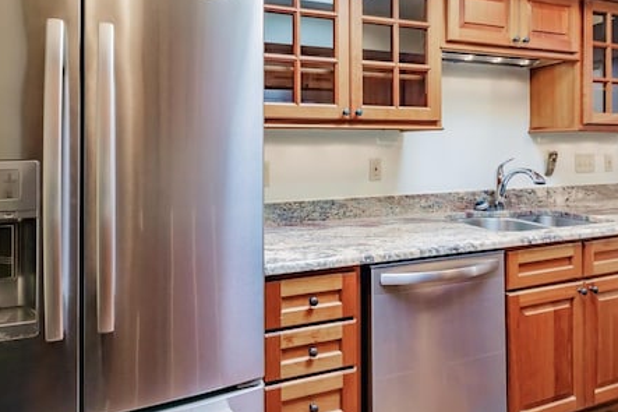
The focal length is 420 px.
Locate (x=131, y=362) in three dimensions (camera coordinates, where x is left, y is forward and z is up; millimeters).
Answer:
(426, 1011, -373)

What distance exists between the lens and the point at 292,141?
202cm

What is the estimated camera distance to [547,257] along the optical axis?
176 cm

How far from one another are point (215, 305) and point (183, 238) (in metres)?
0.20

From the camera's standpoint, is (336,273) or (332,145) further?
(332,145)

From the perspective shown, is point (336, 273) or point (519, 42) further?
point (519, 42)

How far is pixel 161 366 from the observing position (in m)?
1.05

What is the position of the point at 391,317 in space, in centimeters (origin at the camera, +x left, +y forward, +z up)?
(-27, 145, -37)

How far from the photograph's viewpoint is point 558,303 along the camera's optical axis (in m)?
1.80

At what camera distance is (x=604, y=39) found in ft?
8.09

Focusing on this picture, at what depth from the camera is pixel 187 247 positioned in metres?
1.05

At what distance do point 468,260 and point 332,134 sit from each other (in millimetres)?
888

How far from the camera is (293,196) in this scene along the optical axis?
80.2 inches

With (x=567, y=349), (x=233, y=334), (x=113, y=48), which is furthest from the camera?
(x=567, y=349)

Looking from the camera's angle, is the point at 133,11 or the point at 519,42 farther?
the point at 519,42

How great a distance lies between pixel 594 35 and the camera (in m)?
2.46

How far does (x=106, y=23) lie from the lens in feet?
3.05

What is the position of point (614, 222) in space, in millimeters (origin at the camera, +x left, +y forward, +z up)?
(-1365, 1988, -71)

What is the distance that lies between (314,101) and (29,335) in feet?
4.24

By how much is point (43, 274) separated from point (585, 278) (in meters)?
1.99

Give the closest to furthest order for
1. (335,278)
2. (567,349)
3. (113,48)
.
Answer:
1. (113,48)
2. (335,278)
3. (567,349)

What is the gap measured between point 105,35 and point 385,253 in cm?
103

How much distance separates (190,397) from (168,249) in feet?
1.31
